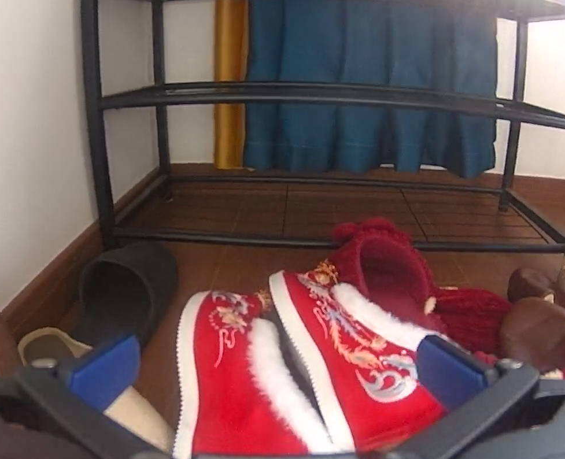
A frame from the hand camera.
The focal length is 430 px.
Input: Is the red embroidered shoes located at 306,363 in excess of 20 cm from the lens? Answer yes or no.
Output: yes
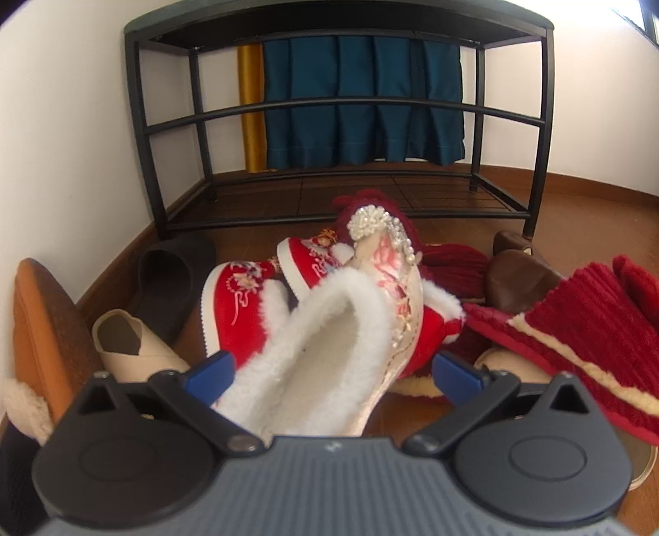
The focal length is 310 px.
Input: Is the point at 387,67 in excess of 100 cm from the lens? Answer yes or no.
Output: no
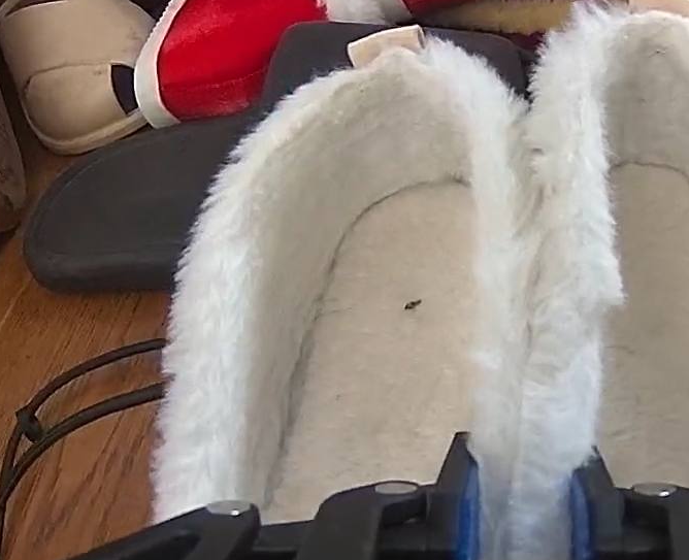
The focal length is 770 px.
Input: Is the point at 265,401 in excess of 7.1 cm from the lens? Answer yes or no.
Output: yes
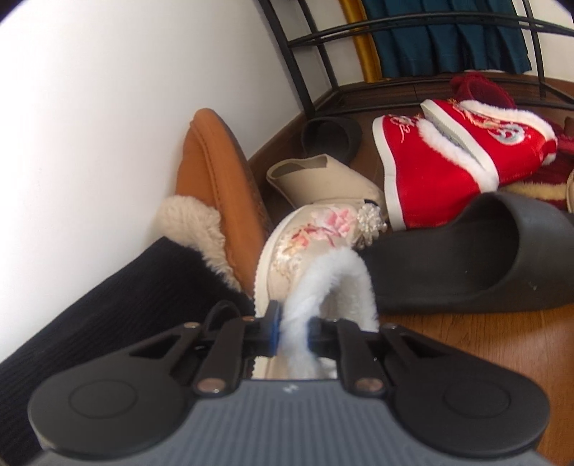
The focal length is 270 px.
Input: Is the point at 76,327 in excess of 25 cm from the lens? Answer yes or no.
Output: no
